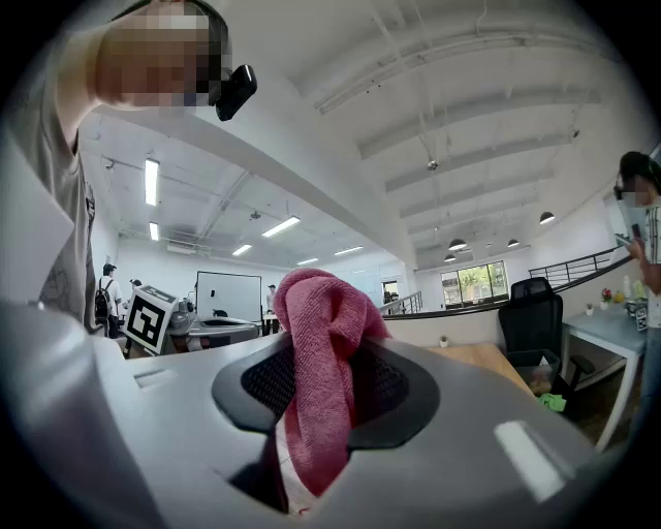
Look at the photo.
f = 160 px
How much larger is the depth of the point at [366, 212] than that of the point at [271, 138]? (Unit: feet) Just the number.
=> 4.2
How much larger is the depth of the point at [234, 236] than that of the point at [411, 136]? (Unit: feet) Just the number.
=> 10.3
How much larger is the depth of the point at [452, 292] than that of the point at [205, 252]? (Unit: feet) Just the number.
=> 3.5
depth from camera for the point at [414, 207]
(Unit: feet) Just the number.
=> 14.7
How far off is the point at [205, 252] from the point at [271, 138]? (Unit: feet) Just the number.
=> 17.5
